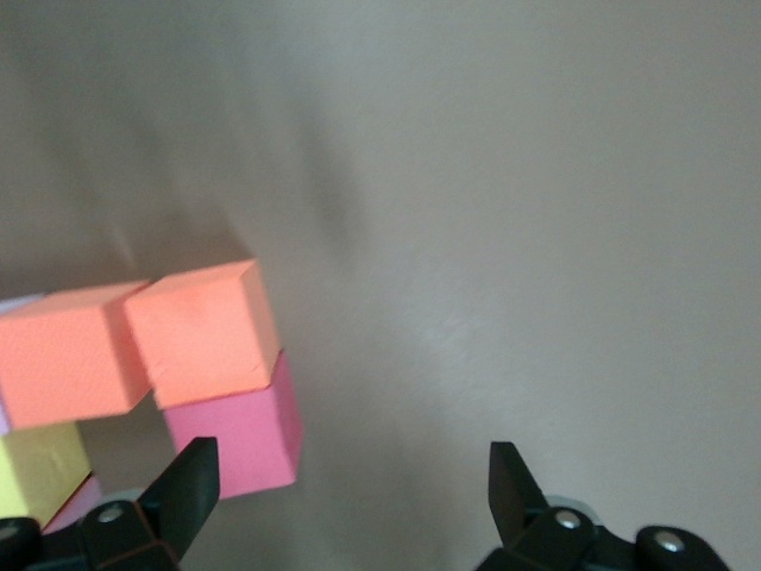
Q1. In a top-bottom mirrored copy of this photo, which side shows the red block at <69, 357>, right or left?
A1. left

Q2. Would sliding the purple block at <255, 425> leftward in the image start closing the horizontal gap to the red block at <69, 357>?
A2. yes

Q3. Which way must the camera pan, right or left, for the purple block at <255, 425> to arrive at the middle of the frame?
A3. left

